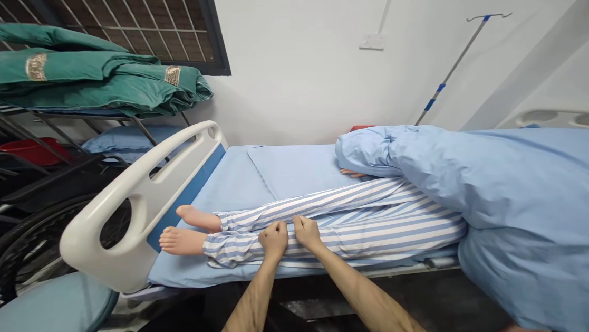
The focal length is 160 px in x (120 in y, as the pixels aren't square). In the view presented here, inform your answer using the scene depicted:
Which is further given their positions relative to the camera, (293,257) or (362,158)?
(362,158)

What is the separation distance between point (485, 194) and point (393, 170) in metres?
0.315

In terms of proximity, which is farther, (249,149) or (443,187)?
(249,149)

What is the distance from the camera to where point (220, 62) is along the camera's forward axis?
116.1 centimetres

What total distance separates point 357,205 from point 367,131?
0.445 metres

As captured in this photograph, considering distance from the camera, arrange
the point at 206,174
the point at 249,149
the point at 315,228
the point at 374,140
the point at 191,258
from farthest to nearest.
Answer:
the point at 249,149, the point at 206,174, the point at 374,140, the point at 191,258, the point at 315,228

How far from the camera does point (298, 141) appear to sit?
5.316ft

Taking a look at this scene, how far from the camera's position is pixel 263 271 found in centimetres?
34.9

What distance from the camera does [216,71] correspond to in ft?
3.899

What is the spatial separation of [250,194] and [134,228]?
14.11 inches

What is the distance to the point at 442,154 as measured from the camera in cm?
47.2

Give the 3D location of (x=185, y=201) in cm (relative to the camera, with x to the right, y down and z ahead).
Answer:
(-41.0, 17.7, 63.9)

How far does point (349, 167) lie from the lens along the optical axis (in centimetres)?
81.6

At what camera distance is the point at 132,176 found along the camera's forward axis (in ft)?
1.452

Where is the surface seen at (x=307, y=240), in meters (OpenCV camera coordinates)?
(0.034, 0.236, 0.389)

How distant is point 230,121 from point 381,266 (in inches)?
63.07

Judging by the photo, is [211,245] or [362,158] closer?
[211,245]

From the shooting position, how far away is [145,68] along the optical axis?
0.894m

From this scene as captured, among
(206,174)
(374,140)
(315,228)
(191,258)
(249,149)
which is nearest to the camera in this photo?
(315,228)

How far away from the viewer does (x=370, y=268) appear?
19.42 inches

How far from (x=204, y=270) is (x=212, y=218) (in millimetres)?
176

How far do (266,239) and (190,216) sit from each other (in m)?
0.223

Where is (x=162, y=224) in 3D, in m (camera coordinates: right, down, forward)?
(-0.407, 0.241, 0.524)
